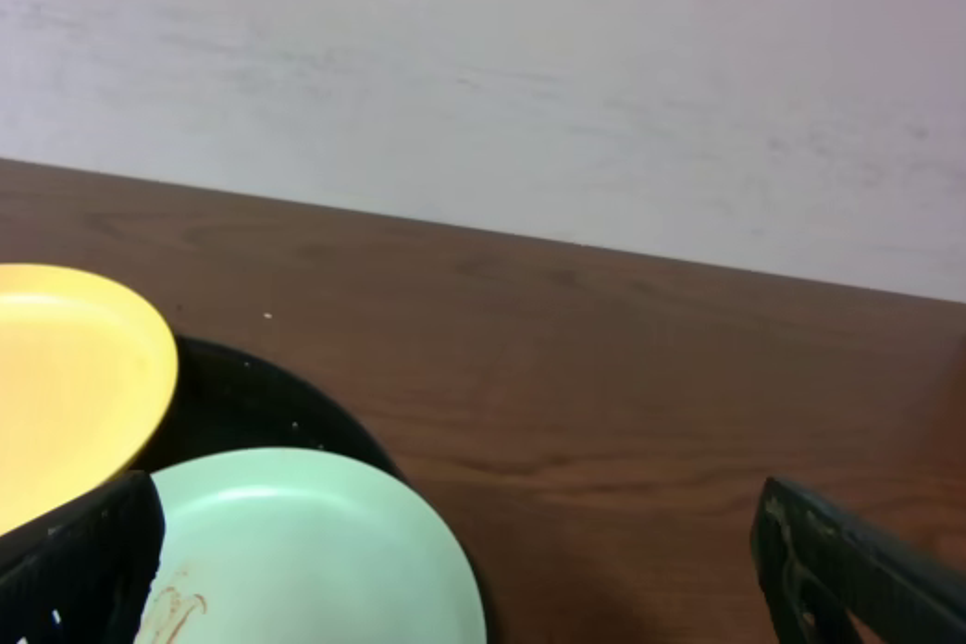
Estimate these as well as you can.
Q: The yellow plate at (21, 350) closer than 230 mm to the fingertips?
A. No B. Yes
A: A
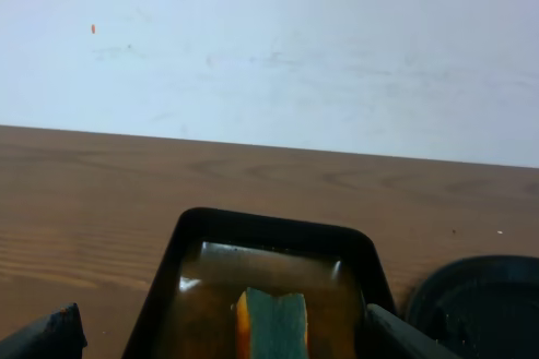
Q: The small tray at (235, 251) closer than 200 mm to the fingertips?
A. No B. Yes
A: A
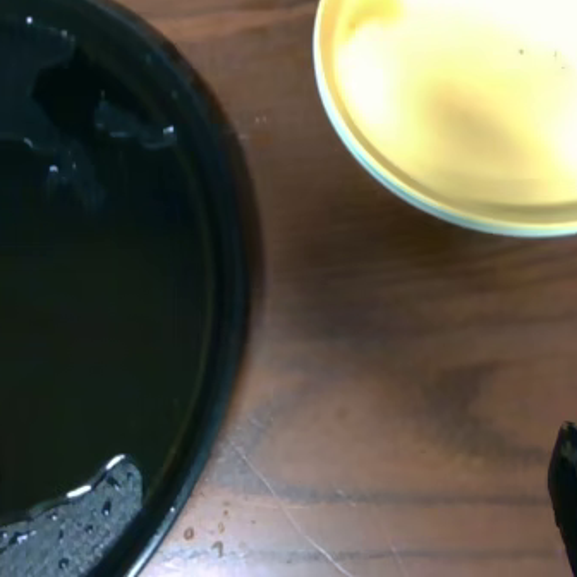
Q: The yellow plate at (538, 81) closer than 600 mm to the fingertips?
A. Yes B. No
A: A
